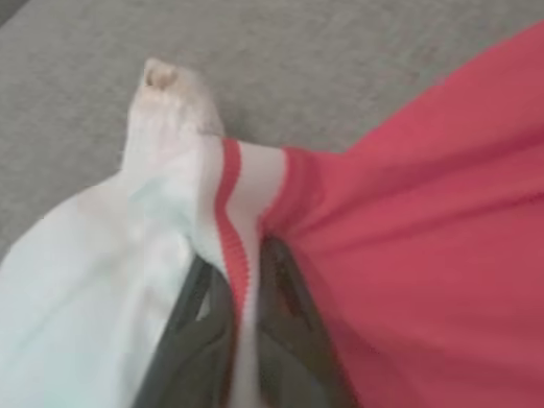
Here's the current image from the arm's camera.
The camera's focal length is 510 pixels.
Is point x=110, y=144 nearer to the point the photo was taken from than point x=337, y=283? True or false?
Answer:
False.
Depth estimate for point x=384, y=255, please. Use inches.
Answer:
4.1 inches.
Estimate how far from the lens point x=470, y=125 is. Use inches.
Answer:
4.2 inches.
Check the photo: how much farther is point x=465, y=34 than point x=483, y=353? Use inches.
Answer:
1.2 inches.
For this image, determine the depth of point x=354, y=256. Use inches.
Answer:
4.2 inches.
